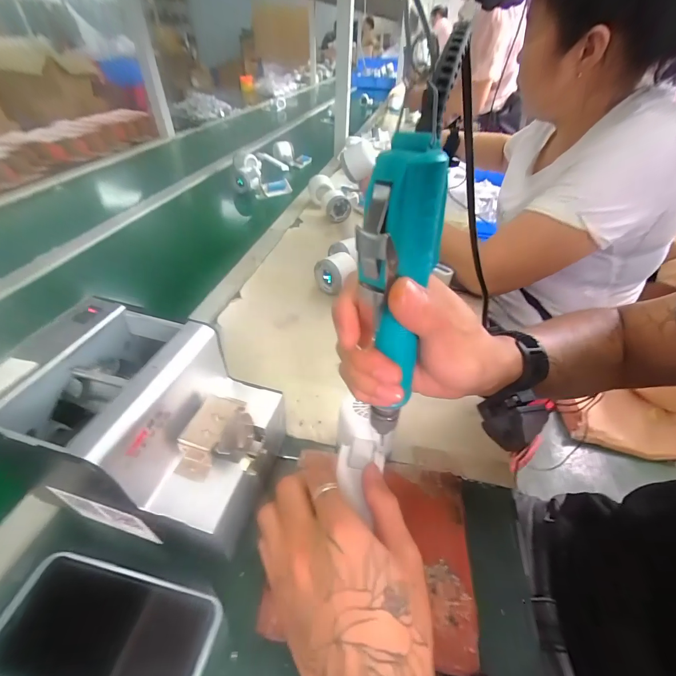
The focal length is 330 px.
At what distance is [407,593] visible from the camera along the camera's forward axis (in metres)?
0.188

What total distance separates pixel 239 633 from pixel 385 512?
0.470ft

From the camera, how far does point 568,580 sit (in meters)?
0.366

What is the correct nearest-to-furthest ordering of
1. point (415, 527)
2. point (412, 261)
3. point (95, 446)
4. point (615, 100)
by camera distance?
1. point (412, 261)
2. point (95, 446)
3. point (415, 527)
4. point (615, 100)

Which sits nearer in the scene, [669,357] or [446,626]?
[446,626]

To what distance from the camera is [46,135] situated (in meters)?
1.041

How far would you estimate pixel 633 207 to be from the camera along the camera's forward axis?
44.6 cm

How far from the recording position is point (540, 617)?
1.115 ft

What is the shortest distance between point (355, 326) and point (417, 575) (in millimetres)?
156

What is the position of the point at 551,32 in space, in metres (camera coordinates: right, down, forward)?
(0.291, -0.416, 0.448)

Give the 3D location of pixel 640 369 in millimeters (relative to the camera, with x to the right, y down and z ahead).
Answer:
(278, 29, 302)

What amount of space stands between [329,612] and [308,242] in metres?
0.634

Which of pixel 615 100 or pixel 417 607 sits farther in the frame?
pixel 615 100

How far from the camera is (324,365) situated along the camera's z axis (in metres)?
0.444

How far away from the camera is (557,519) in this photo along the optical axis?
0.413m

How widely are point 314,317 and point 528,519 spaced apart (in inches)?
16.25

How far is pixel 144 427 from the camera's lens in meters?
0.214

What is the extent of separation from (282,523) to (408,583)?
85 millimetres

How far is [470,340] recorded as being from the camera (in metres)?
0.204

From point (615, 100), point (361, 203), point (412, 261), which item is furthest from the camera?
point (361, 203)

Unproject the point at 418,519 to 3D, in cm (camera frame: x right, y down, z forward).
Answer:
(6.6, 14.8, 26.9)

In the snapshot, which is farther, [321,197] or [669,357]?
[321,197]

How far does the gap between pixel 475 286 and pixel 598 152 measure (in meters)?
0.232
